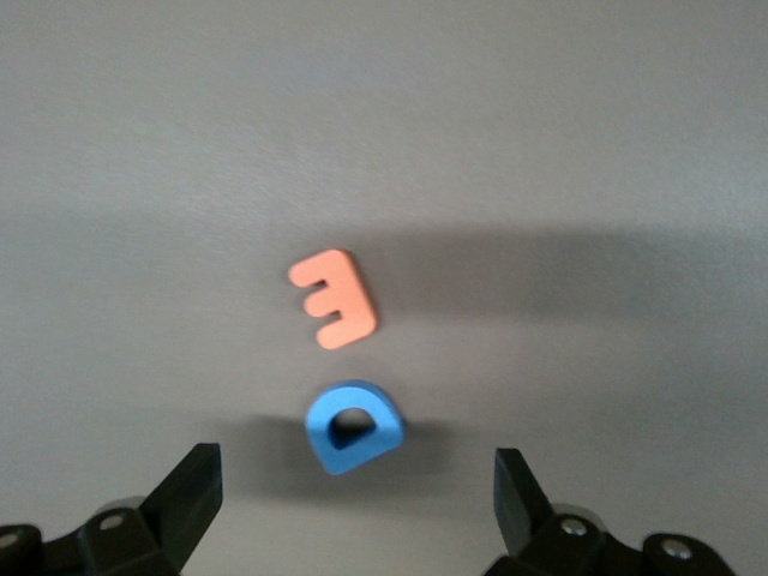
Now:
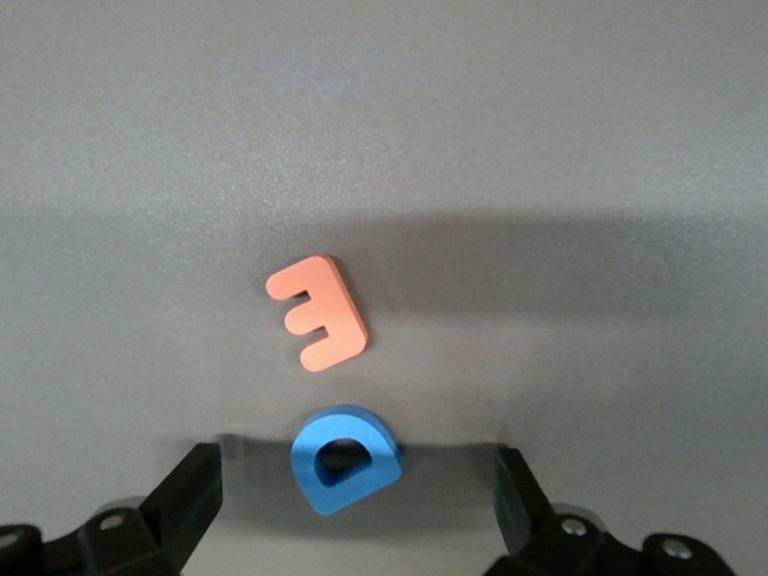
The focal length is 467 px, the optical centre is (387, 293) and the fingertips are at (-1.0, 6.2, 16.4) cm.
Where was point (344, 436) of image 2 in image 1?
[353, 406]
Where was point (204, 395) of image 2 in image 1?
[231, 369]
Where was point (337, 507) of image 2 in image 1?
[346, 467]
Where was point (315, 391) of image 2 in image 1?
[329, 366]
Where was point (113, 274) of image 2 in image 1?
[157, 262]
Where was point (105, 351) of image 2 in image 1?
[146, 329]
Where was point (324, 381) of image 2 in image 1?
[337, 357]
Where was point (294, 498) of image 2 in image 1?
[308, 459]
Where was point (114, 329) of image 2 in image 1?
[156, 309]
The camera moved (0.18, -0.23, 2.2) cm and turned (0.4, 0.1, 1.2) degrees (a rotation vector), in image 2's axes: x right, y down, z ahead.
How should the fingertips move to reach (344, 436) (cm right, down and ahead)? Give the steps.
Same point in image 1: (353, 406)
Lens distortion: small
Corrected for the turn = (353, 406) rotated by (-0.4, -0.1, -1.2) degrees = (355, 410)
Parallax in y = 410 - 436 = -26 px
Pixels from centre = 410 - 293 = 117 px
Depth = (focal length · move down - pixels from centre · move ahead) / parallax = (467 · (-0.23) - 117 · 2.2) / (-26) = (-107.41 - 257.4) / (-26) = -364.81 / (-26) = 14.0 cm
Right of the camera = (x - centre x) · depth / focal length = (344 - 387) · 14.0 / 467 = -1.3 cm
Down from the camera = (y - centre y) · depth / focal length = (436 - 293) · 14.0 / 467 = 4.3 cm
Offset = (right, down, depth) - fingertips = (-1.3, 4.3, 14.0) - (-1.0, 6.2, 16.4) = (-0.3, -1.9, -2.4) cm
Would the fingertips close on that exact spot? no
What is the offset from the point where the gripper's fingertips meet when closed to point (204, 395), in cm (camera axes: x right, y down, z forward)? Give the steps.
Same point in image 1: (231, 369)
Lens distortion: small
Corrected for the turn = (231, 369) rotated by (-0.4, -0.1, -1.2) degrees = (232, 376)
Parallax in x = 232 - 204 = 28 px
Pixels from centre = 232 - 387 = -155 px
Depth = (focal length · move right - pixels from centre · move ahead) / parallax = (467 · 0.18 - (-155) · 2.2) / 28 = (84.06 - (-341)) / 28 = 425.06 / 28 = 15.2 cm
Right of the camera = (x - centre x) · depth / focal length = (204 - 387) · 15.2 / 467 = -6.0 cm
Down from the camera = (y - centre y) · depth / focal length = (395 - 293) · 15.2 / 467 = 3.3 cm
Offset = (right, down, depth) - fingertips = (-6.0, 3.3, 15.2) - (-1.0, 6.2, 16.4) = (-5.0, -2.9, -1.2) cm
Would the fingertips close on that exact spot? no
